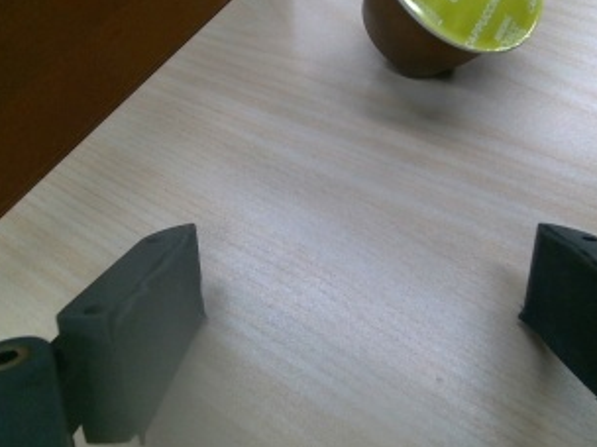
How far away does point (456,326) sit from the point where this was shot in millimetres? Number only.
100
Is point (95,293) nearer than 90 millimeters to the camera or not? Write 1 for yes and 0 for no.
1
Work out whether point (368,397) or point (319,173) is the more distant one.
point (319,173)
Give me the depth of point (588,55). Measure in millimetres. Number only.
139
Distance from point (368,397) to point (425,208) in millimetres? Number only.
52
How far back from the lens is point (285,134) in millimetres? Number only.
131
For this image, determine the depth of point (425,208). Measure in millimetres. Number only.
116
